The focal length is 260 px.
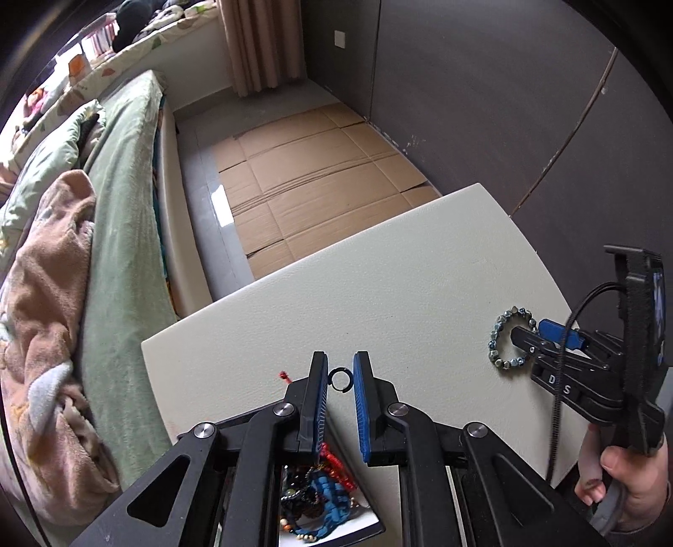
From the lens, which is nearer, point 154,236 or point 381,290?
point 381,290

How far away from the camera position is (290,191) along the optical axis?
83.7cm

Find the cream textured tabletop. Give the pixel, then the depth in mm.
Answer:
[400, 290], 232 mm

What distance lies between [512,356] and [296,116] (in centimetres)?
127.5

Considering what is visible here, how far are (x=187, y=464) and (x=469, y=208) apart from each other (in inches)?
12.77

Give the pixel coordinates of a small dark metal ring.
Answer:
(340, 378)

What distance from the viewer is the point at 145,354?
0.672 ft

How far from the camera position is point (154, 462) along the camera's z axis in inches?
6.54

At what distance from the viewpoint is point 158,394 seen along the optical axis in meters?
0.192

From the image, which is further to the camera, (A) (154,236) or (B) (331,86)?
(B) (331,86)

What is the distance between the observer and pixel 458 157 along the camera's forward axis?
0.665m

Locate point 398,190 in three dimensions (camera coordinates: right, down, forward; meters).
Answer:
(0.209, -0.354, 0.832)

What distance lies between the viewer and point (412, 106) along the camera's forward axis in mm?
703

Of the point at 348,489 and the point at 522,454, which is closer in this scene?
the point at 348,489

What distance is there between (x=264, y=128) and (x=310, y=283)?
1.109 metres

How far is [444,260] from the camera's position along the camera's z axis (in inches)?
9.55

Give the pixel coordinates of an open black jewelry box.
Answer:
[324,501]

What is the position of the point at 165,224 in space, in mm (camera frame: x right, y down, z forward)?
(-389, -153, 475)

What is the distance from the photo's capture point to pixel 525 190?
502 millimetres

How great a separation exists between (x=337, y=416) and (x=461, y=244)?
0.678ft
